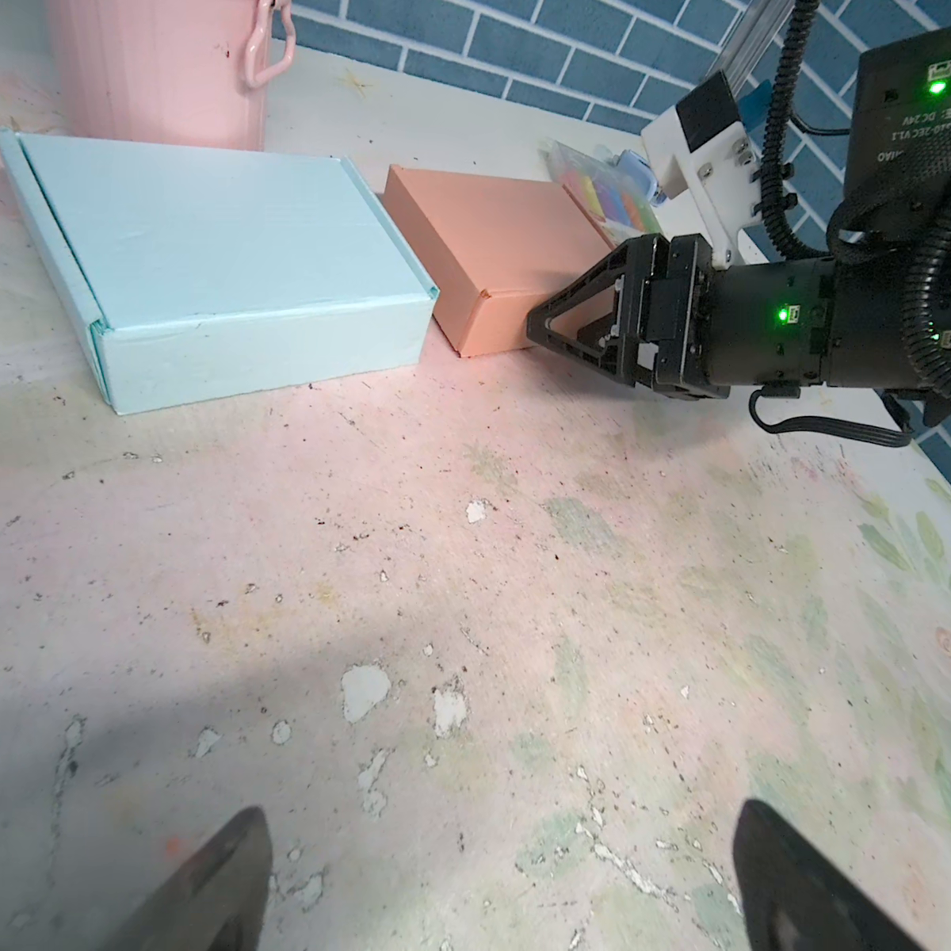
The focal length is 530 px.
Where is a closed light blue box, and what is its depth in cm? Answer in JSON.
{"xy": [219, 247], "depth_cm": 23.1}
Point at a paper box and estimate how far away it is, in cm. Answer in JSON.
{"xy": [501, 239], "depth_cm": 32.9}
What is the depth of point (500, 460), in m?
0.299
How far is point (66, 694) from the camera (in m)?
0.172
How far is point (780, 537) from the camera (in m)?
0.381
